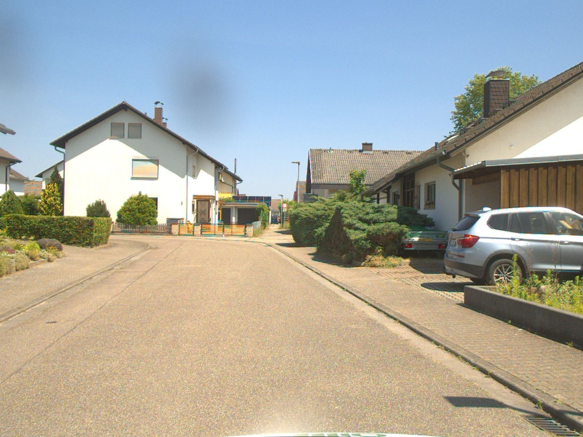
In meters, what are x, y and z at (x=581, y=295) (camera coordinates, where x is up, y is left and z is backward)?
(-1.18, -4.65, -9.30)

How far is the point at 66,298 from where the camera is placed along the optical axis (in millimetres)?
11437

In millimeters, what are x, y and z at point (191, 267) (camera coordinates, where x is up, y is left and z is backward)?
(-1388, 2983, -17587)

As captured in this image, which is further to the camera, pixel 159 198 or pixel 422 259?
pixel 159 198

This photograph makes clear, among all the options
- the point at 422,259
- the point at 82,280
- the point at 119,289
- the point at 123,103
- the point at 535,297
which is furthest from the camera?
the point at 123,103

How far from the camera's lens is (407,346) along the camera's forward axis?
7.31m

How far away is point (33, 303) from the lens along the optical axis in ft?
34.0

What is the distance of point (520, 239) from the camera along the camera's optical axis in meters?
11.9

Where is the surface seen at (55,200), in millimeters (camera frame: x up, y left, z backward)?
(1345, 18090, -45577)

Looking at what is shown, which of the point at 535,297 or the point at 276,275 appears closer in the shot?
the point at 535,297

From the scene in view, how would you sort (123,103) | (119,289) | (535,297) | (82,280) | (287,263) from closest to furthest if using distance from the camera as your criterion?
(535,297) < (119,289) < (82,280) < (287,263) < (123,103)

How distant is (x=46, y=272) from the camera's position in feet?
51.4

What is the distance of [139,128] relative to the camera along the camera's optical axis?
45.4 metres

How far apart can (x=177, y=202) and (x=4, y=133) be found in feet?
81.3

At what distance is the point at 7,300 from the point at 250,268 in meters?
7.67

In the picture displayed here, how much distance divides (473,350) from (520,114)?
13004 millimetres

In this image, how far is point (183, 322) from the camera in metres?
8.55

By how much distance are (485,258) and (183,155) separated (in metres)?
36.1

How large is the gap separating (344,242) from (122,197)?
29.1 m

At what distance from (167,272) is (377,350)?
1002cm

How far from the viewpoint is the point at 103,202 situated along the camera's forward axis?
4356 cm

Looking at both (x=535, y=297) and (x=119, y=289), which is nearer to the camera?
(x=535, y=297)

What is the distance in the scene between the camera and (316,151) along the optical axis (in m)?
51.9
